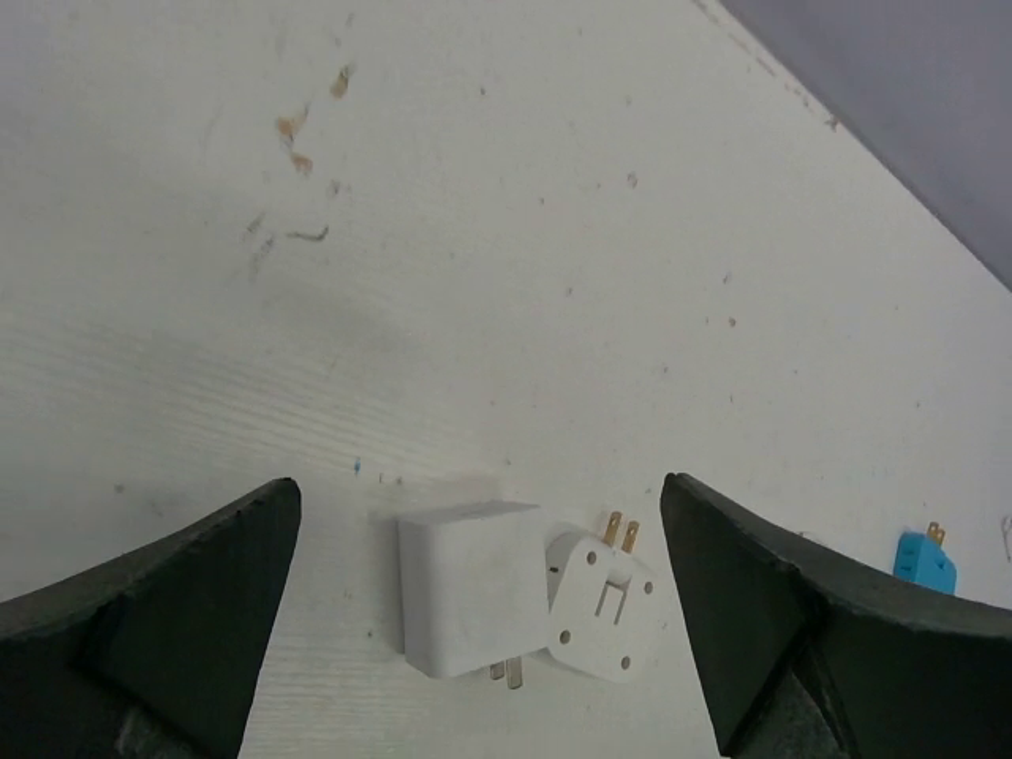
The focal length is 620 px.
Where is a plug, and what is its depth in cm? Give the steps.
Position in the image: (472, 560)
Opposite edges: (402, 600), (544, 593)
Apparent size = √((544 − 402)² + (600 − 593)²) = 142 px
Real size ≈ 5.5 cm
Depth = focal length × real size ÷ apparent size = 620 × 5.5 ÷ 142 = 24.0 cm
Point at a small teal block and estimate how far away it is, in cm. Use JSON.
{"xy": [922, 562], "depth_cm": 45.5}
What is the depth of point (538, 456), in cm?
28.4
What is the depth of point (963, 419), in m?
0.557
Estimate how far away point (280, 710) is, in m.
0.212
